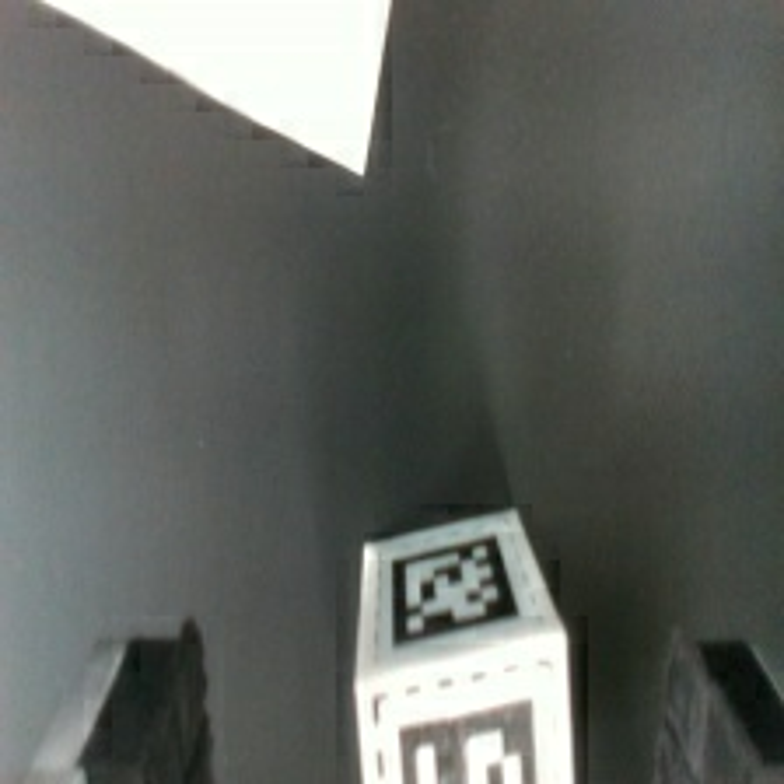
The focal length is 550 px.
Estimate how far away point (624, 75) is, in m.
0.102
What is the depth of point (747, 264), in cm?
10.5
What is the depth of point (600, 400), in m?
0.108
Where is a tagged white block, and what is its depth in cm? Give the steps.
Location: (463, 659)
Edge pixels: (360, 655), (566, 646)
Apparent size = sqrt((566 - 360)**2 + (655 - 646)**2) = 206 px
Physical size ~ 3.1 cm
Depth = focal length * physical size / apparent size = 550 * 3.1 / 206 = 8.3 cm
